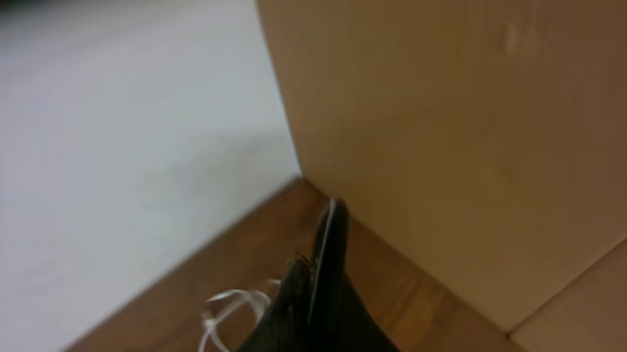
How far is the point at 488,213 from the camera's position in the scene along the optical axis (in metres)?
0.32

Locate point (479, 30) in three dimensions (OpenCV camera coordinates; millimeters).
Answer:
(120, -102, 224)

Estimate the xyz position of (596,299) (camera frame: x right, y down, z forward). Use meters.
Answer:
(0.254, 0.112, 0.281)

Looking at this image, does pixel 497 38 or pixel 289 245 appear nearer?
pixel 497 38

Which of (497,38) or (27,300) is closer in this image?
(497,38)

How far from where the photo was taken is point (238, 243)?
0.56 metres

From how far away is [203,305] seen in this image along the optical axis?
0.49m

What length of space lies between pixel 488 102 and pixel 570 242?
142 millimetres

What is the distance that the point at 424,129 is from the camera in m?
0.32

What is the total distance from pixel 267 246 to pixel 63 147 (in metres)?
0.33

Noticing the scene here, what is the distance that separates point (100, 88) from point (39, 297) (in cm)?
28.0

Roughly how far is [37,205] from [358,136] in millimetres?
374

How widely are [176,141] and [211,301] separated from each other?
10.04 inches

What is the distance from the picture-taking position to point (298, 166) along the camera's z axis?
62.0 cm

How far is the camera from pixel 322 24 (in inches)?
13.36

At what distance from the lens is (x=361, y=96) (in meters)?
0.36

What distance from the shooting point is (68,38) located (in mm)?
298

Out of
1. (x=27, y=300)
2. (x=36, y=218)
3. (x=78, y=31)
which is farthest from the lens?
(x=27, y=300)

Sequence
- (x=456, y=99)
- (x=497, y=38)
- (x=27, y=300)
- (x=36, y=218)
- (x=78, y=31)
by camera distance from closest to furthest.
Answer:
1. (x=497, y=38)
2. (x=456, y=99)
3. (x=78, y=31)
4. (x=36, y=218)
5. (x=27, y=300)

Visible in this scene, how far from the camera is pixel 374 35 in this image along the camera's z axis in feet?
0.97

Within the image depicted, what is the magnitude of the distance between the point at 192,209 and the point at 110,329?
0.725ft

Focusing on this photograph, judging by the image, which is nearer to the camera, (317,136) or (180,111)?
(180,111)

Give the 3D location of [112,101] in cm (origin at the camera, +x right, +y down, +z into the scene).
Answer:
(-21.6, -8.0, 34.3)
